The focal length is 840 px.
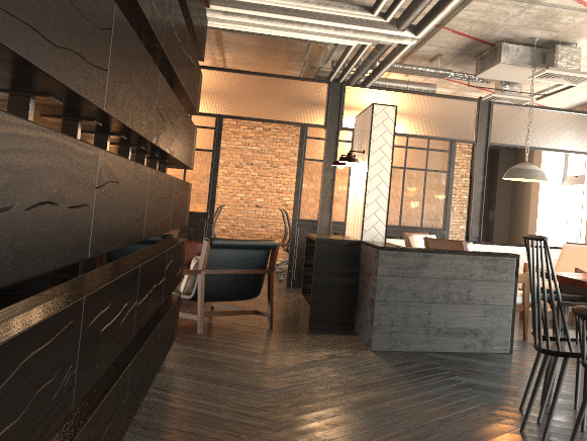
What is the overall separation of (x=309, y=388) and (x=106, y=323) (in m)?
2.62

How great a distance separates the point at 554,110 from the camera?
1111 cm

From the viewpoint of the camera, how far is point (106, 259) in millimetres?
3139

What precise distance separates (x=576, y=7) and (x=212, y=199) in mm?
6102

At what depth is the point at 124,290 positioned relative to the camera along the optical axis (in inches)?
127

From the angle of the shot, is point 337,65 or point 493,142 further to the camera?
point 493,142

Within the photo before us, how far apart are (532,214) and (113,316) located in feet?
42.5

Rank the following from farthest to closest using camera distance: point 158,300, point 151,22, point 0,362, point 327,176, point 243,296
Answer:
point 327,176 → point 243,296 → point 158,300 → point 151,22 → point 0,362

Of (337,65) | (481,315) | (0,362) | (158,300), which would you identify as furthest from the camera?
(337,65)

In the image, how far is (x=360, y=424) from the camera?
14.6 ft

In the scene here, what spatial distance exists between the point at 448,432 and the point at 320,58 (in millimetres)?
5972

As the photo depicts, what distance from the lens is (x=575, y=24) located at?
786 centimetres

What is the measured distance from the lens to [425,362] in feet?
20.8

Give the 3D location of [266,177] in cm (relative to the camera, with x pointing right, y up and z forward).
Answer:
(-43, 77, 1570)

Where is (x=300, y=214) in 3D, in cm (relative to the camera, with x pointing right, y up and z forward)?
(13, 8, 1202)

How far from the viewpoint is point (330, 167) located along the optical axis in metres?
11.0

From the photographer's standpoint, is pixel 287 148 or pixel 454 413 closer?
pixel 454 413

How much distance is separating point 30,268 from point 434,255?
5.27 metres

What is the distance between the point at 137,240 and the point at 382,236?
471 cm

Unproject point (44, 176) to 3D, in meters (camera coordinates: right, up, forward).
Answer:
(-0.46, 0.09, 1.83)

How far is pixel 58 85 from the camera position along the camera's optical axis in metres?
1.93

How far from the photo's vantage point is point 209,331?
7.62m

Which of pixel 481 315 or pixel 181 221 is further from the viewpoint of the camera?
pixel 481 315
